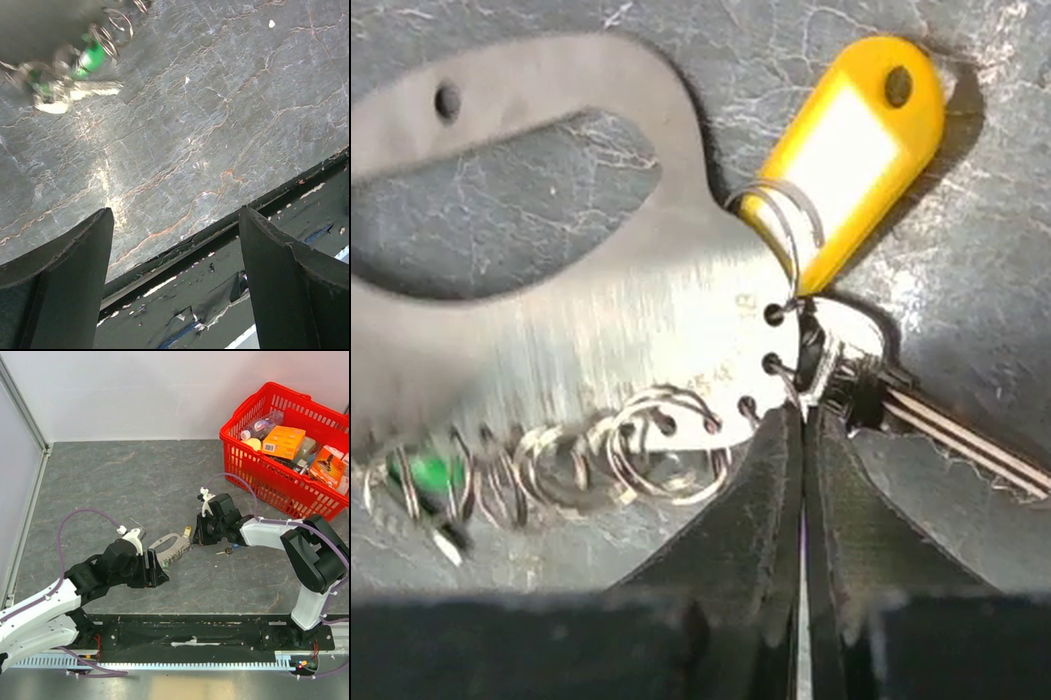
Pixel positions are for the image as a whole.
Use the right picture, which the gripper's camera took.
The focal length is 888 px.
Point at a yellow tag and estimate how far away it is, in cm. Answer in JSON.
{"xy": [846, 157], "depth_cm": 13.4}
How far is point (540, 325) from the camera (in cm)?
18.3
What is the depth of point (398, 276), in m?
0.207
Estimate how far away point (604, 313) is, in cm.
17.4
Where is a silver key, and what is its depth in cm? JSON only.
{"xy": [934, 417], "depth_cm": 14.7}
